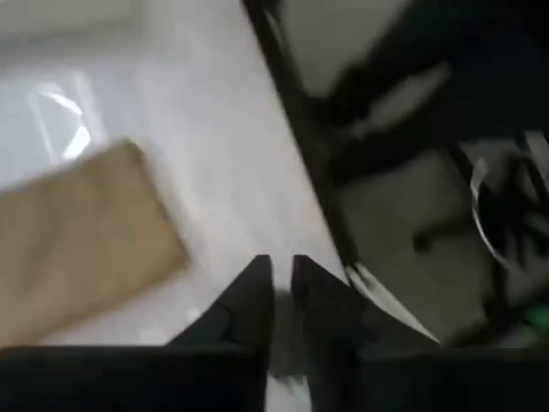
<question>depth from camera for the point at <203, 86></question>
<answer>Looks like 34.1 cm.</answer>
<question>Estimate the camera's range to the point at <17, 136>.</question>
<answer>It's about 27.7 cm away.</answer>
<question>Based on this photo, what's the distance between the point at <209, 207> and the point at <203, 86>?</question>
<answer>It's about 11.4 cm.</answer>
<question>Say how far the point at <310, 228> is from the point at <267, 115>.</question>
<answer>roughly 11.8 cm</answer>
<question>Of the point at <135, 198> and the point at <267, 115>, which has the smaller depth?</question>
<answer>The point at <135, 198> sits closer.</answer>
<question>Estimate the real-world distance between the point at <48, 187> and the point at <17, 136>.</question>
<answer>5.0 cm</answer>
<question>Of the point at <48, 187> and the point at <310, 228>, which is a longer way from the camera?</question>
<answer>The more distant is the point at <310, 228>.</answer>
